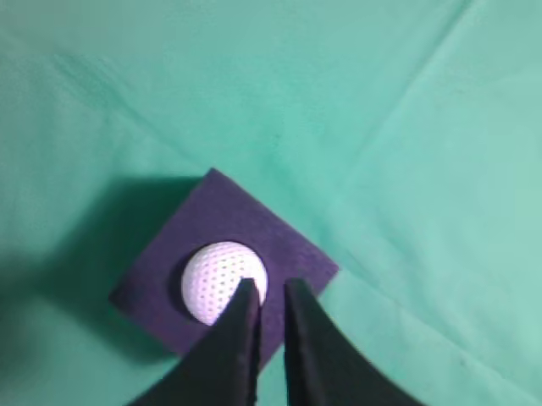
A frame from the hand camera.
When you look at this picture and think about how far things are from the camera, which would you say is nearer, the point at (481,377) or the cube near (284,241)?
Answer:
The cube near (284,241).
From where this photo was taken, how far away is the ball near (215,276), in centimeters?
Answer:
18.8 cm.
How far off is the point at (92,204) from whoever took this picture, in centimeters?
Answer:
28.8 cm.
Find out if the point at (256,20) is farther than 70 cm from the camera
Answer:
No.
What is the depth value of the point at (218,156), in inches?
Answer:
11.4 in.
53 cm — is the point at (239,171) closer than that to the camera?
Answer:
Yes.
